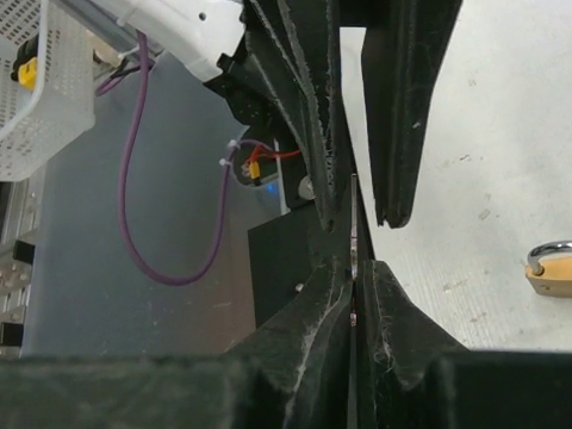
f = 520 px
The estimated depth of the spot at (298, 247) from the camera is 0.53 metres.
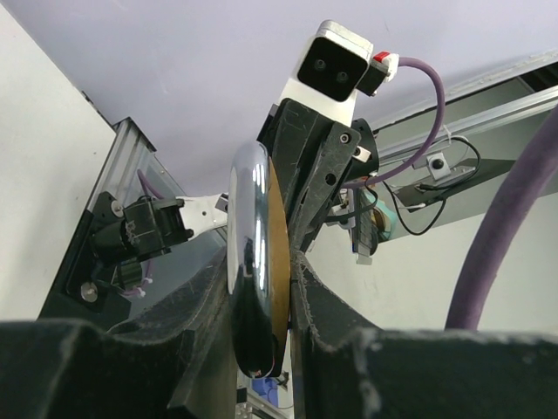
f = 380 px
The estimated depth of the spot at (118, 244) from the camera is 0.54 metres.
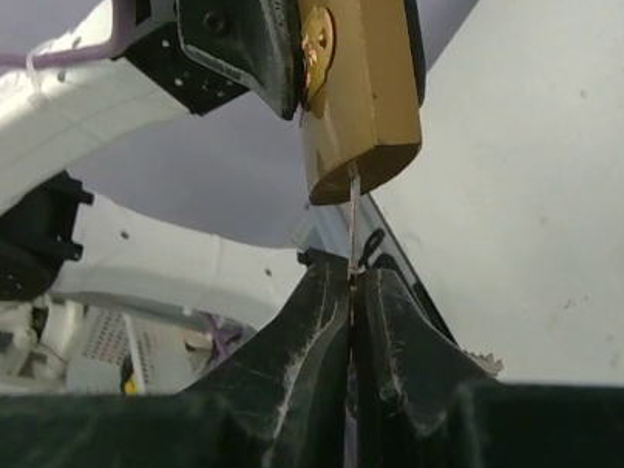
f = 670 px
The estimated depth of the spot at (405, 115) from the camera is 0.11 metres.
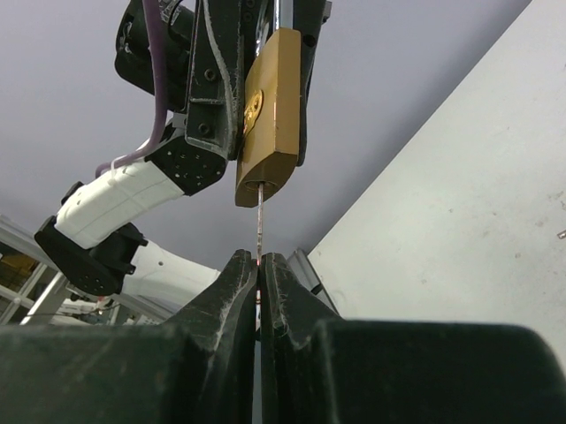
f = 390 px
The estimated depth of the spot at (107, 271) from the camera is 0.47 metres.
